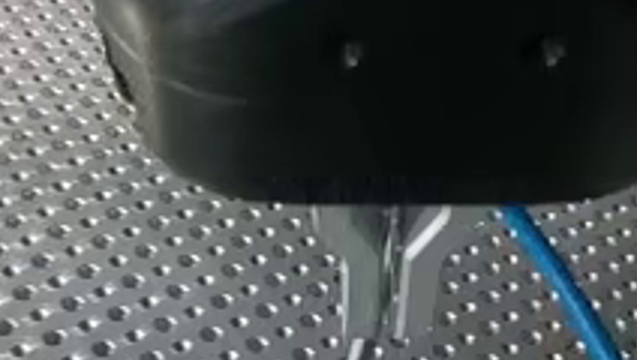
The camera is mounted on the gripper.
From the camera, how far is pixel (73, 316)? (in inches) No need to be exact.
Maybe 15 in.
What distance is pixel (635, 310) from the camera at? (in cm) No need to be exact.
The camera is 43 cm from pixel (635, 310).
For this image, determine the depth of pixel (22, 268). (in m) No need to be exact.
I'd estimate 0.39 m.
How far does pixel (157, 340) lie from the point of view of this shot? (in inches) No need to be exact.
I'd estimate 15 in.
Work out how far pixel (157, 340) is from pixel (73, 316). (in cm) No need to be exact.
Estimated: 4 cm.
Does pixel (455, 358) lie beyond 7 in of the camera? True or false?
true
